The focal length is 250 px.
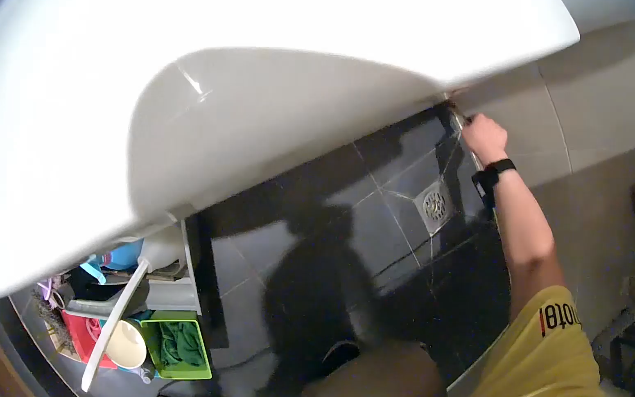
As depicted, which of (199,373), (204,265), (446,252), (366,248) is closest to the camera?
(199,373)

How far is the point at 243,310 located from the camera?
44.4 cm

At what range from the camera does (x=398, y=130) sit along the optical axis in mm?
511

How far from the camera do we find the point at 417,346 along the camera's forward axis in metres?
0.550

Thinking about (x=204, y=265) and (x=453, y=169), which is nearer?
(x=204, y=265)

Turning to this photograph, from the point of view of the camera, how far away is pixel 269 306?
1.498ft

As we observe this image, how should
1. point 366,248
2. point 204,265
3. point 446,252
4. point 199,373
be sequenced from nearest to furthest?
point 199,373
point 204,265
point 366,248
point 446,252

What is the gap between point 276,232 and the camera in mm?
461

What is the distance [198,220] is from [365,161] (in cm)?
34.1

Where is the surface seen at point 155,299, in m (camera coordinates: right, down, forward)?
(-0.267, 0.160, 0.325)

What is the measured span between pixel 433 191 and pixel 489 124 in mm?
222

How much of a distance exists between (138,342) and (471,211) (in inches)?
31.34

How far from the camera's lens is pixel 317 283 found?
48.0cm

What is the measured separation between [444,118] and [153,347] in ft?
2.505

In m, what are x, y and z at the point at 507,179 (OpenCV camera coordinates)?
(0.284, -0.033, 0.297)

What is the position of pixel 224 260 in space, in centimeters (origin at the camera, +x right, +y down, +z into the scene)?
(-17.4, 11.4, 43.5)

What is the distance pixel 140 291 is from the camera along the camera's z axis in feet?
0.970

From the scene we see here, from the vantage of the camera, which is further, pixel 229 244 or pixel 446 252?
pixel 446 252

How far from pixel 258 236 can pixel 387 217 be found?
0.266 metres

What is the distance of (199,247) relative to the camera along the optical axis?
42.2cm

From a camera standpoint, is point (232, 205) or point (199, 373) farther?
point (232, 205)

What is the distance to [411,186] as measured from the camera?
53.0cm

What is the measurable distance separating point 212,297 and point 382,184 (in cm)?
41.0
